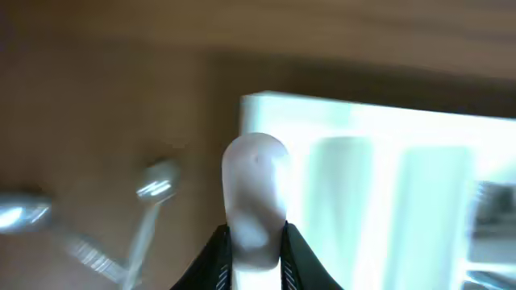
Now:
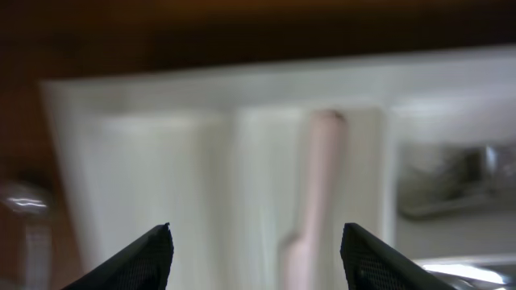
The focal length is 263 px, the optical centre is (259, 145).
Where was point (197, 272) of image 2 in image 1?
hidden
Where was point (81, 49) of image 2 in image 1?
[233, 70]
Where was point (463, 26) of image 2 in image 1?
[501, 100]
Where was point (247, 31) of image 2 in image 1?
[361, 79]
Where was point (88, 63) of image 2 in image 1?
[236, 81]
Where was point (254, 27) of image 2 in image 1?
[367, 77]
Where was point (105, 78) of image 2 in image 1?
[247, 95]
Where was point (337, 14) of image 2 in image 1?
[423, 79]
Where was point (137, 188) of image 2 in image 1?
hidden
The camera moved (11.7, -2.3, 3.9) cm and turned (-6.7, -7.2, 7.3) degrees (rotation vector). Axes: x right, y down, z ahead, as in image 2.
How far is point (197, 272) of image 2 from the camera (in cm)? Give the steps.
Same point in image 1: hidden, so can't triangulate
Depth ~ 20.8 cm
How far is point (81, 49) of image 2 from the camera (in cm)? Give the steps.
Same point in image 1: (233, 70)
Lens distortion: small
Without the rotation = (233, 70) rotated by (6.7, 7.2, -7.3) degrees = (254, 38)
Parallax in x = 254 - 81 = 173 px
Pixels from centre = 254 - 259 = -5 px
Depth = (focal length * move right - pixels from centre * move ahead) / parallax = (263 * 11.7 - (-5) * 3.9) / 173 = (3077.1 - (-19.5)) / 173 = 3096.6 / 173 = 17.9 cm
